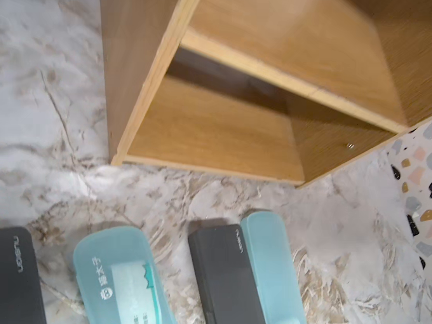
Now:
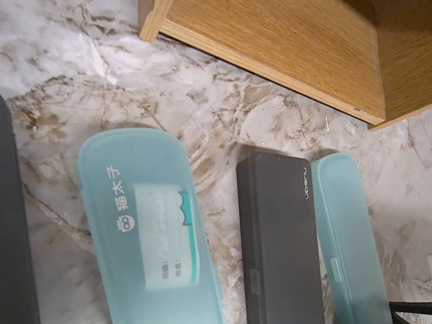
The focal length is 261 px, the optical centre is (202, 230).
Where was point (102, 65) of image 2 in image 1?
[86, 189]
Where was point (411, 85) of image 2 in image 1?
[316, 157]
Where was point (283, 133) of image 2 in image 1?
[222, 205]
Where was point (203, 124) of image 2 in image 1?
[160, 212]
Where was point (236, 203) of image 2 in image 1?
[189, 263]
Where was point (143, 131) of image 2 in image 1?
[115, 229]
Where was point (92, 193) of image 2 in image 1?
[83, 277]
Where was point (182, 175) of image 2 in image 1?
[144, 253]
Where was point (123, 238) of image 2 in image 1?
[105, 303]
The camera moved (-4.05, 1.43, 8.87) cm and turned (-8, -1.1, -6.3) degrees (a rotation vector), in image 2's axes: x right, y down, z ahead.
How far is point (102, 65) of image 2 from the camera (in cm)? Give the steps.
Match in image 1: (86, 189)
Lens distortion: small, but non-square pixels can throw off triangulation
Depth by eye ≈ 17.9 cm
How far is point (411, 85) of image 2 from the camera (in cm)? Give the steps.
Match in image 1: (316, 157)
Lens distortion: small, but non-square pixels can throw off triangulation
Depth by eye ≈ 30.5 cm
